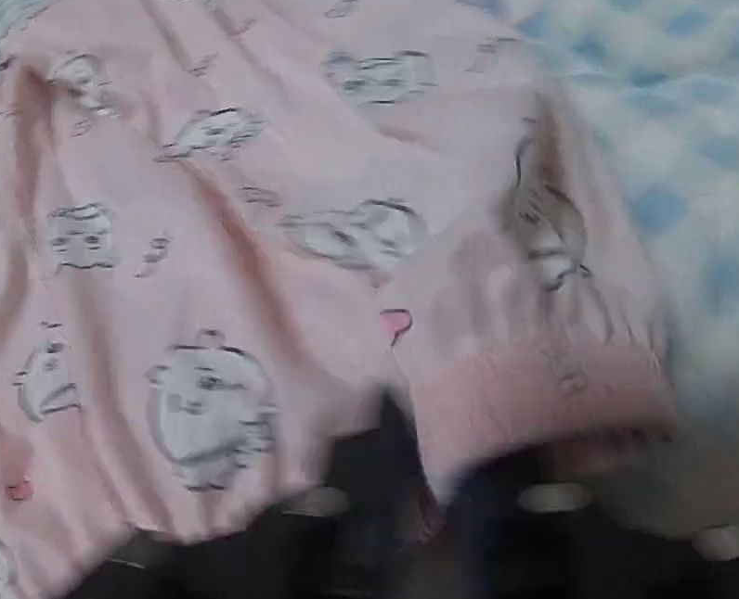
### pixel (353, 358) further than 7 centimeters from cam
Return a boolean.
True

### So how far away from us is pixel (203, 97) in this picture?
About 20.1 centimeters

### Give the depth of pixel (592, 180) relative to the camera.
About 14.0 centimeters

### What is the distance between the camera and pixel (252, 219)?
About 16.5 centimeters

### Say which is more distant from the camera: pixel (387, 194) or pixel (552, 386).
Pixel (387, 194)

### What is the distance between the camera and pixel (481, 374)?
About 10.1 centimeters

